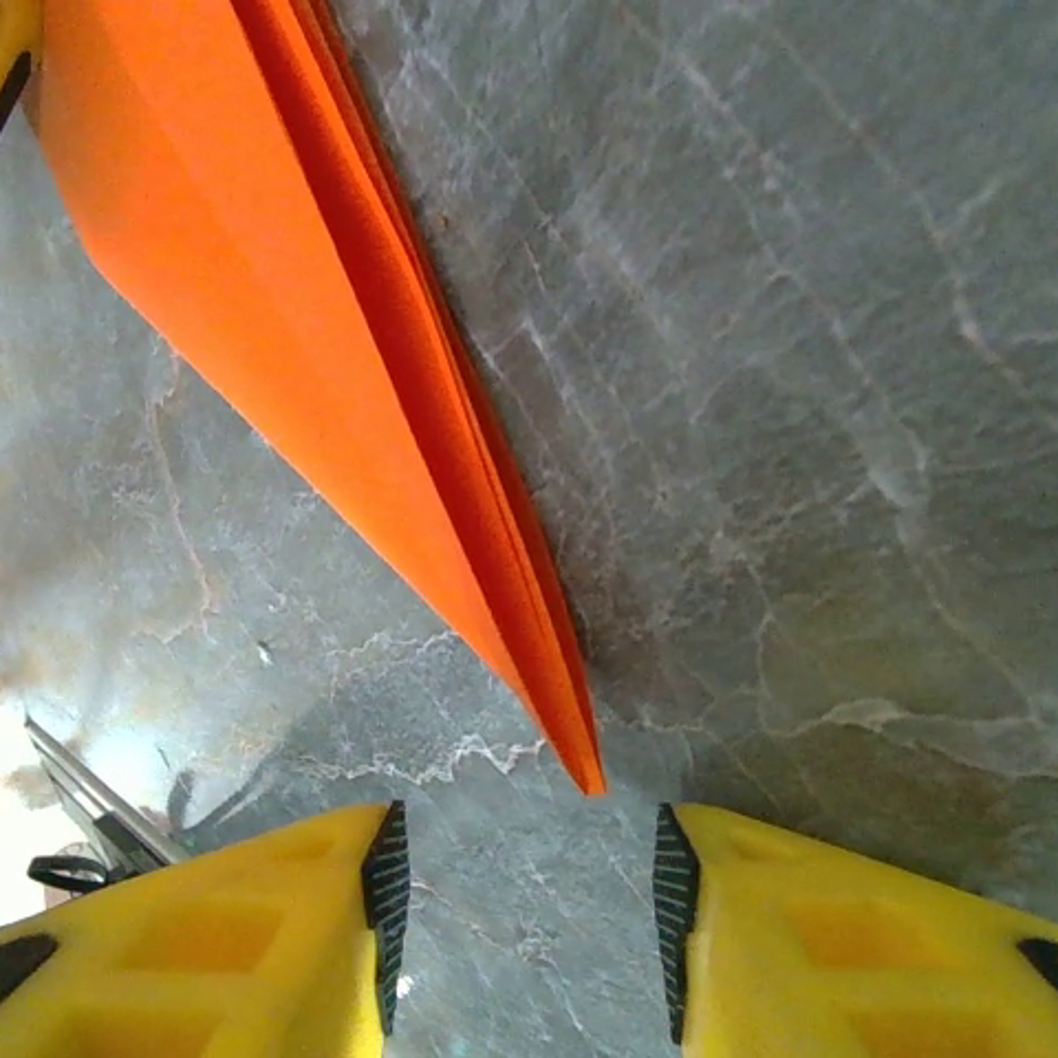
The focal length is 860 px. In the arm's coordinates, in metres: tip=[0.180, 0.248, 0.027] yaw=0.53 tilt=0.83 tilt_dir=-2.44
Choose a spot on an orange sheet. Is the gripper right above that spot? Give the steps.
Orange sheet: pixel (221, 166)
Where the gripper would land: (602, 792)
Gap right in the image ≈ -0.065 m
Gap up in the image ≈ 0.060 m
Image right, in the arm's axes = (cos(yaw), sin(yaw)) = (cos(0.53), sin(0.53)) = (0.863, 0.506)
Image up, in the arm's axes = (-sin(yaw), cos(yaw)) = (-0.506, 0.863)
Move = gap right · image right + gap up · image up = -0.065 · (0.863, 0.506) + 0.060 · (-0.506, 0.863) = (-0.086, 0.019) m
Target = tip + move = (0.180, 0.248) + (-0.086, 0.019) = (0.094, 0.267) m
Distance to move = √((-0.086)² + 0.019²) = 0.088 m
Lined up (within 0.02 m)? 0.088 ≥ 0.02, so no
